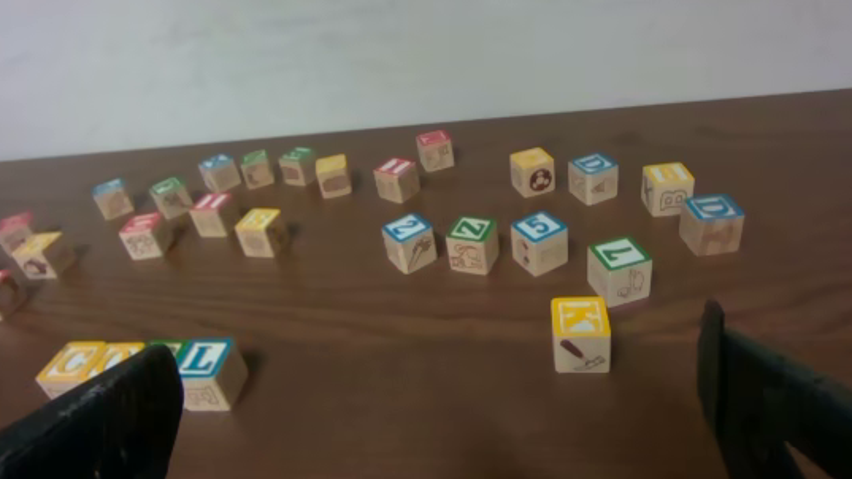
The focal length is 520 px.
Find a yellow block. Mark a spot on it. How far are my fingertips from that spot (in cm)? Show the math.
Where the fingertips would meet: at (426, 386), depth ≈ 9.5 cm
Yellow block: at (579, 316), depth ≈ 29.0 cm
Forward = object depth − fingertip depth = 29.0 − 9.5 = 19.5 cm
Right of the fingertips ≈ 8.6 cm
Down from the fingertips ≈ 3.2 cm
Distance = √(forward² + right² + down²) = √(19.5² + 8.6² + 3.2²) = 21.6 cm
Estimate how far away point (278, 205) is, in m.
0.515
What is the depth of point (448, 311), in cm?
35.2
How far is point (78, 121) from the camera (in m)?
0.709
